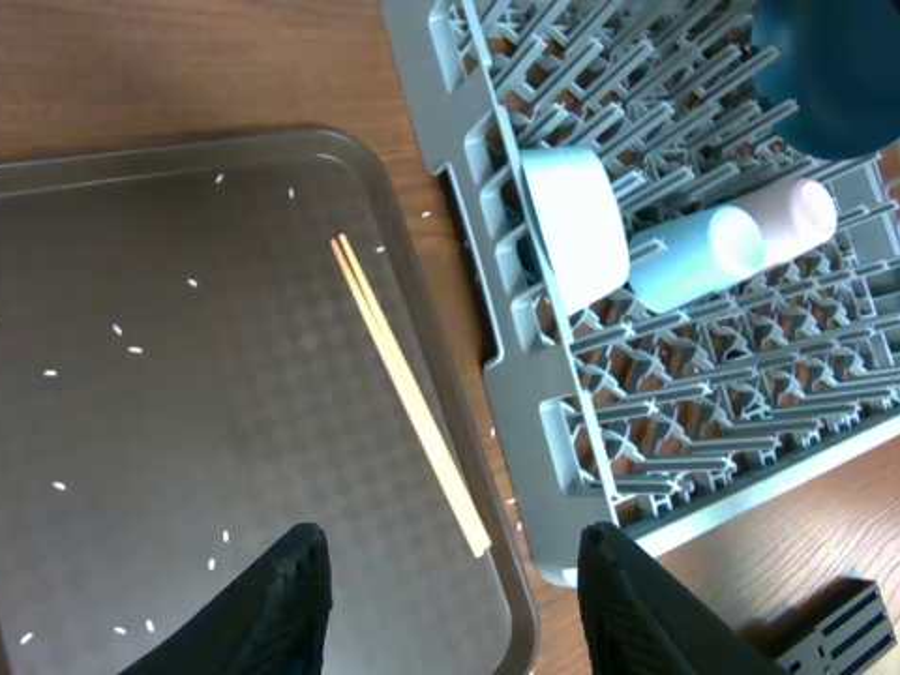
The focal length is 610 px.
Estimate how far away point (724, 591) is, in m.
0.511
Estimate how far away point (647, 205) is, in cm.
53.9
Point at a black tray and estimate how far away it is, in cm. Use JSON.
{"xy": [237, 432], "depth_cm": 37.1}
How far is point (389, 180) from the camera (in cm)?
43.8
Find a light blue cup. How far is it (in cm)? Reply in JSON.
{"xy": [711, 254], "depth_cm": 43.7}
